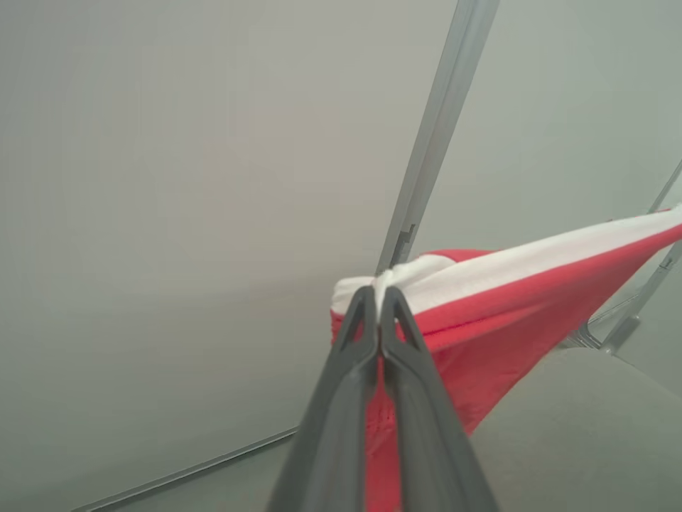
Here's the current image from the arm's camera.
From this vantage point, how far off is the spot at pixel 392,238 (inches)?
approximately 20.8 in
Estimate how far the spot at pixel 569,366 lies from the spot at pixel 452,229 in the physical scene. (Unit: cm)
approximately 33.9 cm
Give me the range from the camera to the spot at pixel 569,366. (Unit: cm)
approximately 57.5 cm
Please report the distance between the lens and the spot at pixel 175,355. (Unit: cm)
approximately 42.4 cm
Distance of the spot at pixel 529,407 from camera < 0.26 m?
no
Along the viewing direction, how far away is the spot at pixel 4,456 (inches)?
approximately 14.7 in
